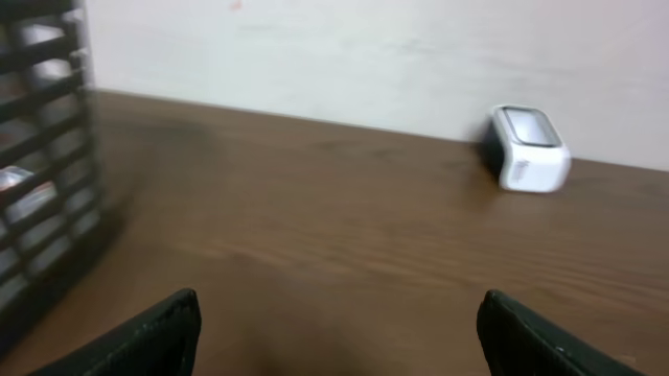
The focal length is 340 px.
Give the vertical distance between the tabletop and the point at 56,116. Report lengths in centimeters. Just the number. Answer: 13.0
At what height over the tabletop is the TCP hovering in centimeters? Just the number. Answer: 15.9
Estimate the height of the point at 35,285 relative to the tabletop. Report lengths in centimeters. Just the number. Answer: 2.4
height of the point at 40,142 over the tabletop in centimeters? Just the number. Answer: 12.0
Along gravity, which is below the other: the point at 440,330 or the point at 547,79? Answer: point at 440,330
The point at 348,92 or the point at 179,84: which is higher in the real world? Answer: point at 348,92
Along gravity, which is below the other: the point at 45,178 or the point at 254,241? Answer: point at 254,241
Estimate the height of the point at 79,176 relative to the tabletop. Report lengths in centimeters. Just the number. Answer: 7.4
